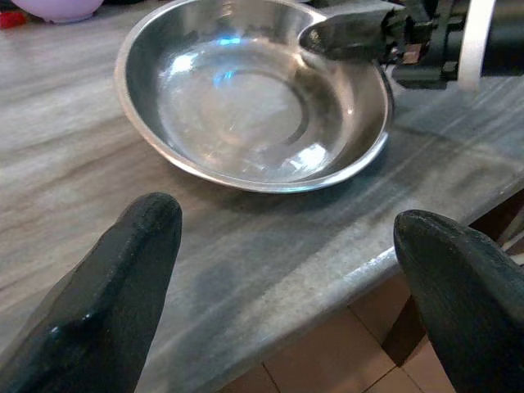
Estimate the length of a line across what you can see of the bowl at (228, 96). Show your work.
Physical size: about 15.5 cm
Opposite edges: (119, 96), (390, 96)
Size in the image = 390 - 119 = 271 px
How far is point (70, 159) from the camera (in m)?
0.21
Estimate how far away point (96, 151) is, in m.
0.21
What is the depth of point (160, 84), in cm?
21.9
